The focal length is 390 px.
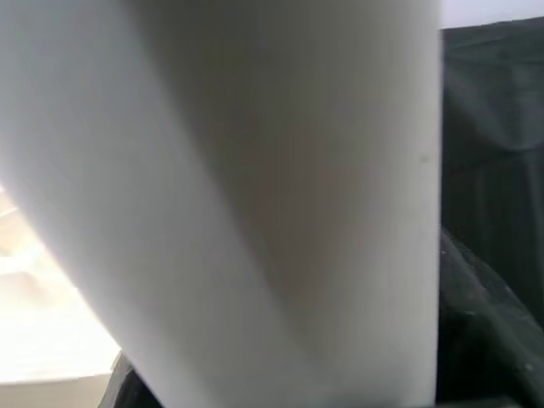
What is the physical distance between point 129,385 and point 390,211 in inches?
2.16

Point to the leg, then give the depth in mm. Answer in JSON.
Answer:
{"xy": [245, 171], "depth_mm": 50}

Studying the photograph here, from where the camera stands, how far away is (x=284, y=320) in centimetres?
6.0

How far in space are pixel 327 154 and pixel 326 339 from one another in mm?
30

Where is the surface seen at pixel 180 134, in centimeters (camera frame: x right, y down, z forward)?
(-1.1, -0.9, 4.8)

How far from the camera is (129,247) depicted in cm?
5.7

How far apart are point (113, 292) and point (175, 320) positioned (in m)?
0.011

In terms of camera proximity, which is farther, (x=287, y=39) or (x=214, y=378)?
(x=214, y=378)

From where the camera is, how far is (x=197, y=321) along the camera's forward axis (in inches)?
2.41

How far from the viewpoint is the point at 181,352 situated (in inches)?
2.55

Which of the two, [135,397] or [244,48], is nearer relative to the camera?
[244,48]

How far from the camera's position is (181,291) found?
0.059m

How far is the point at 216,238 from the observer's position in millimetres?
54

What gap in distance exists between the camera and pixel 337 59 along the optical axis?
0.047 m

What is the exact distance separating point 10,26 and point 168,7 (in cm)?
1.9

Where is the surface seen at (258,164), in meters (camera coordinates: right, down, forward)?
(-0.002, -0.005, 0.050)

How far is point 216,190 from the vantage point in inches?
2.00
